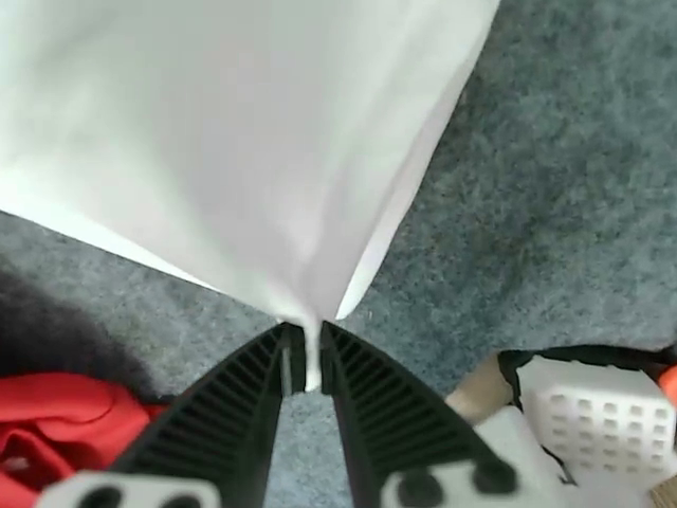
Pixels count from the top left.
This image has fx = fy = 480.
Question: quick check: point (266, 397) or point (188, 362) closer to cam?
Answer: point (266, 397)

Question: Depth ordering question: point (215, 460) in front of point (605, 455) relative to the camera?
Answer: yep

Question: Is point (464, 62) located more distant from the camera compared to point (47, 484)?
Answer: nope

